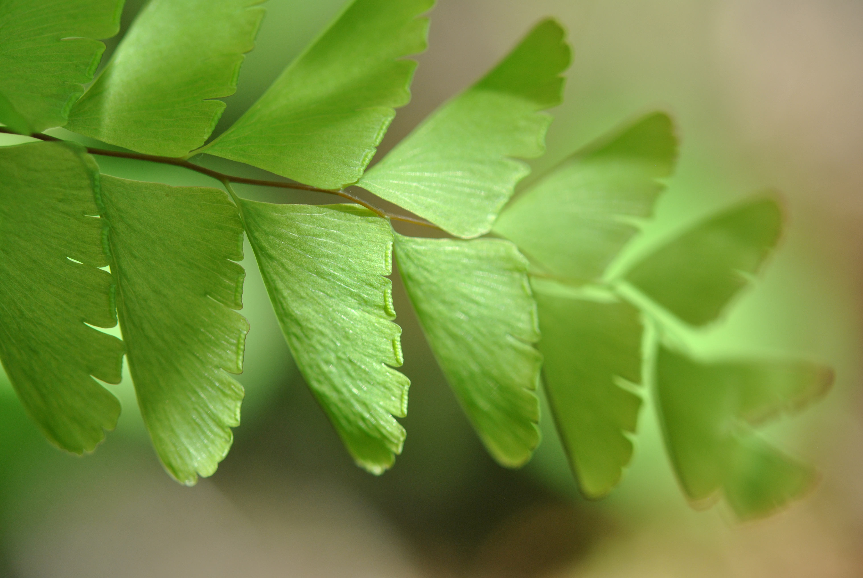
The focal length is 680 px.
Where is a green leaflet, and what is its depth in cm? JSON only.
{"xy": [179, 315], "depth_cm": 4.2}
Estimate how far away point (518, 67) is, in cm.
5.0
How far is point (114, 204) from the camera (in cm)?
4.1
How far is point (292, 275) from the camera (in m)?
0.044
